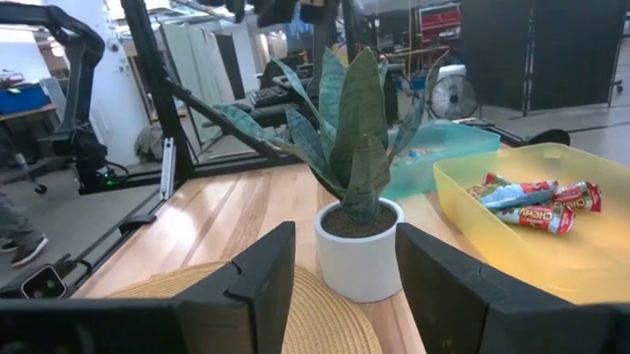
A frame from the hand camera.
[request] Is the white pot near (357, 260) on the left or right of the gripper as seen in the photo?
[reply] right
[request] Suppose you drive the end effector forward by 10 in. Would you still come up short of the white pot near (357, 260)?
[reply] no
